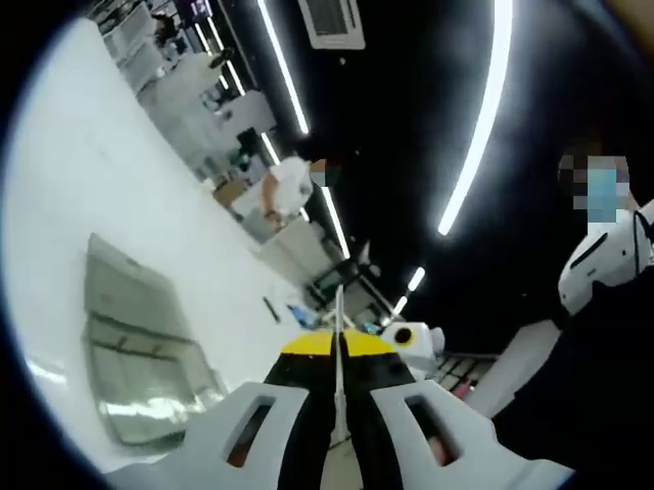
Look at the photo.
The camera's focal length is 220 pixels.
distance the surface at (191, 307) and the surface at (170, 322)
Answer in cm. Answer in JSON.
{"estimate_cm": 12.0}
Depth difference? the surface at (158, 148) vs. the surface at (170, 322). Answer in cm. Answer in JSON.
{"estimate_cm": 38.0}
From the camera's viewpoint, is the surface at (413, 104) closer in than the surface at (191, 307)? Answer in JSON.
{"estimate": false}
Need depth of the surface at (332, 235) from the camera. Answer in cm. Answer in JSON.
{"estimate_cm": 562.3}
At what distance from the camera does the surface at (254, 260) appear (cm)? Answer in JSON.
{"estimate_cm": 110.4}
